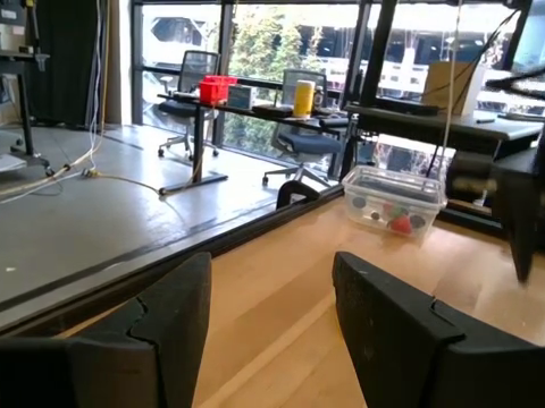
**Question:** camera to the spot at (136, 189) distance pls
(Unit: meters)
**Answer:** around 2.96 metres

**Question:** What is the true 3D distance from the spot at (450, 62) to the spot at (145, 158) in meters?
**Answer:** around 3.22 metres

**Question:** Of the spot at (450, 62) and the spot at (337, 27), which lies nearer to the camera?
**Answer:** the spot at (450, 62)

**Question:** please estimate depth for the spot at (477, 257)
(Unit: meters)
**Answer:** around 0.60 metres

**Question:** Out of the spot at (263, 105) and the spot at (145, 158), which is closer in?
**Answer:** the spot at (263, 105)

**Question:** If I'm looking through this camera, how far away is the spot at (413, 289) in meters?
**Answer:** around 0.08 metres

**Question:** If you measured straight from the spot at (413, 289) to the spot at (136, 189) with a ruler, what would you get in meters?
**Answer:** around 3.10 metres

